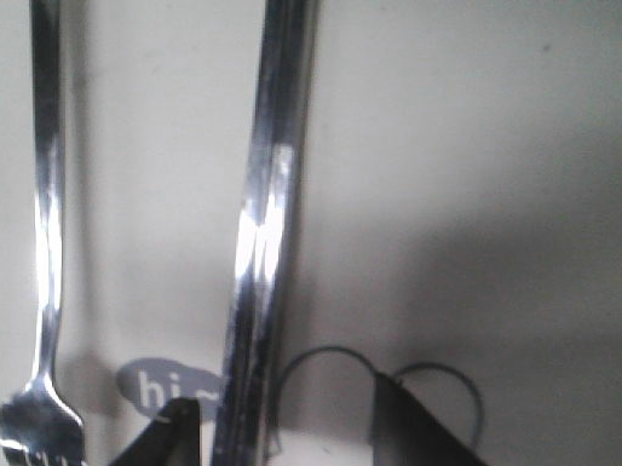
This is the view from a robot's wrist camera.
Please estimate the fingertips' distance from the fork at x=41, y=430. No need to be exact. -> 3 inches
